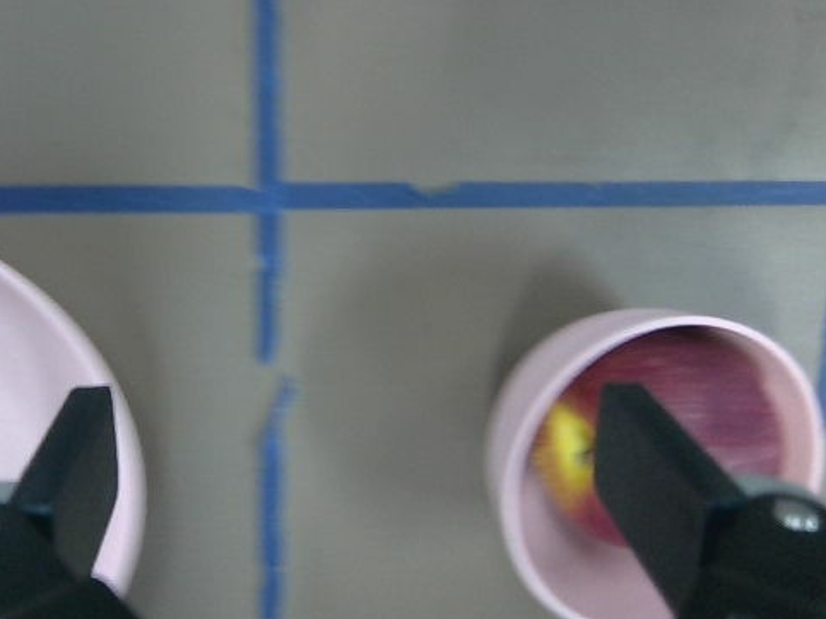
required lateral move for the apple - right
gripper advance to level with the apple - 114 millimeters
